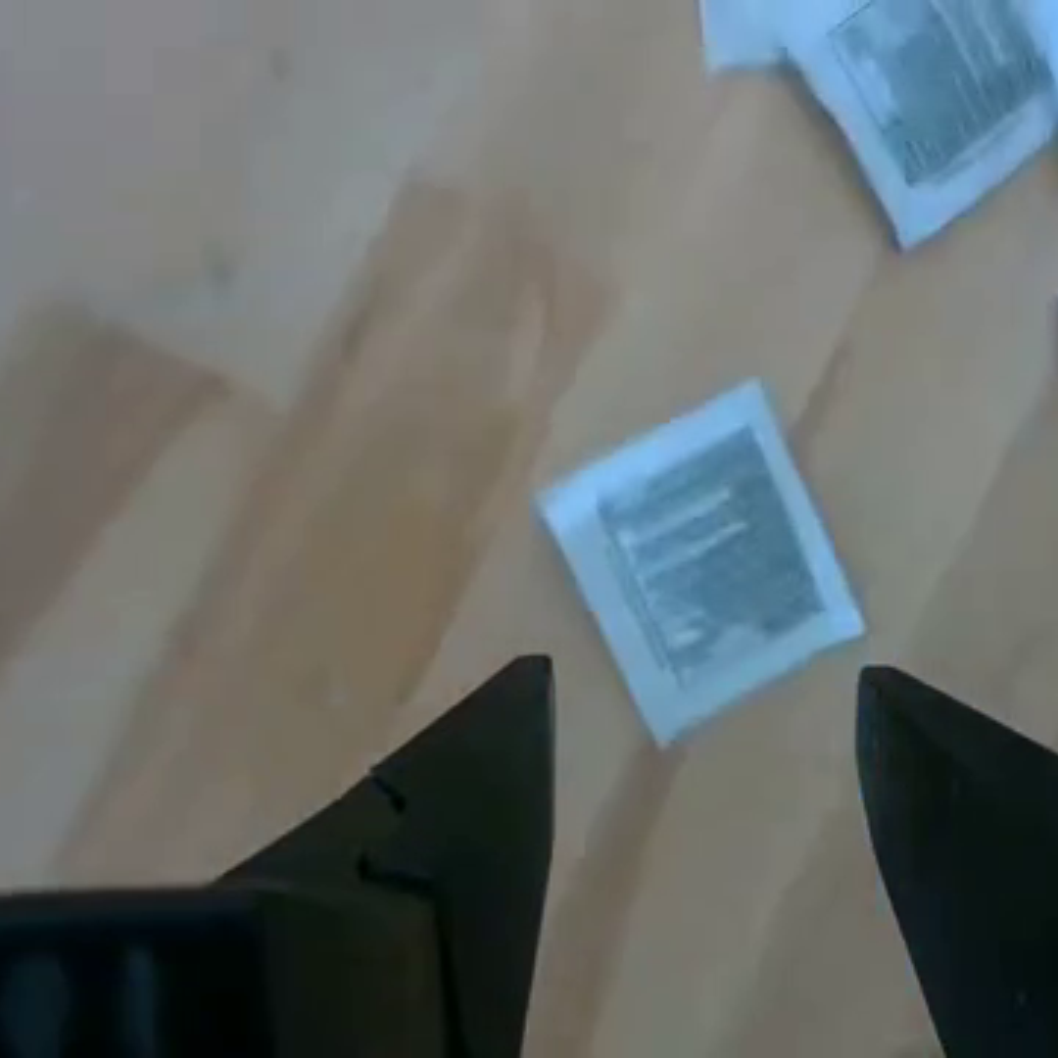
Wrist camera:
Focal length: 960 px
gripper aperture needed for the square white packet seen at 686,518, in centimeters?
approximately 4.9cm
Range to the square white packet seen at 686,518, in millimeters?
approximately 187mm
